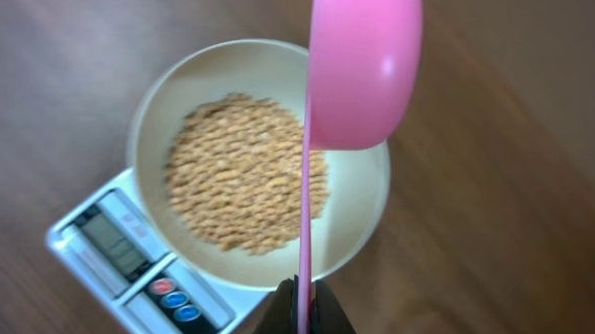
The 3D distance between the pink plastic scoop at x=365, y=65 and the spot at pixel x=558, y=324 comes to 43.8 cm.
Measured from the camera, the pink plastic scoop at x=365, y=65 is 11.0 cm away.
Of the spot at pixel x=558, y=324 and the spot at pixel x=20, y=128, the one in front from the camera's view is the spot at pixel x=20, y=128.
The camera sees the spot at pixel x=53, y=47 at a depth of 29.7 cm.
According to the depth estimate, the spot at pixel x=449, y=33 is 43.1 cm from the camera.
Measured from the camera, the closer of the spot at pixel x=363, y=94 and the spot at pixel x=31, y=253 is the spot at pixel x=363, y=94.
